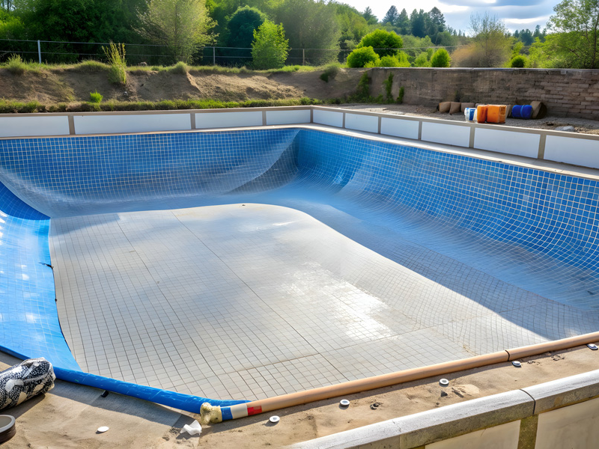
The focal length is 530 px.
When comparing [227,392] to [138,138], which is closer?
[227,392]

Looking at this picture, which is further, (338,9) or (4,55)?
(338,9)

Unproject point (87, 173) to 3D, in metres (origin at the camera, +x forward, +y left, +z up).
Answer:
(7.61, 3.01, 0.73)

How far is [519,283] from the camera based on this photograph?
4.24m

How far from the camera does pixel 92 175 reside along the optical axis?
7613 mm

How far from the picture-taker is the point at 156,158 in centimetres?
814

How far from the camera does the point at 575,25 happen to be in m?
15.6

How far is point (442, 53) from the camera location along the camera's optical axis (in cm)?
1489

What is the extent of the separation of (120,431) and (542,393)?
120 cm

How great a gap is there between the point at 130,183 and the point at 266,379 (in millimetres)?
5491

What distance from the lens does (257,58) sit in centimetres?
1769

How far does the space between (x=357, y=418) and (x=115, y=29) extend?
66.1 ft

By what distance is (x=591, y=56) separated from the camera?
14720 millimetres

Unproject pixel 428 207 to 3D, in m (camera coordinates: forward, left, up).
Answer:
(6.26, -1.55, 0.20)

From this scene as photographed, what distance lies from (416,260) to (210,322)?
2.09 m

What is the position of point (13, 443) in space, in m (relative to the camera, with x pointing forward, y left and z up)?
(1.48, 0.79, -0.60)

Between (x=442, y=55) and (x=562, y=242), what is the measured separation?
11355 mm

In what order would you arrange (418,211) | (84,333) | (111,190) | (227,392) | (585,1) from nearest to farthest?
(227,392) → (84,333) → (418,211) → (111,190) → (585,1)

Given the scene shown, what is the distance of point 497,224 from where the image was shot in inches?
214

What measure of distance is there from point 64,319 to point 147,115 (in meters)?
5.50

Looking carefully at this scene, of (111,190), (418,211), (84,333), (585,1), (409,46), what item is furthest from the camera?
(409,46)

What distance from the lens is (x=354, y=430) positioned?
1.31m

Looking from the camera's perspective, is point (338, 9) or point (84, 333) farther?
point (338, 9)
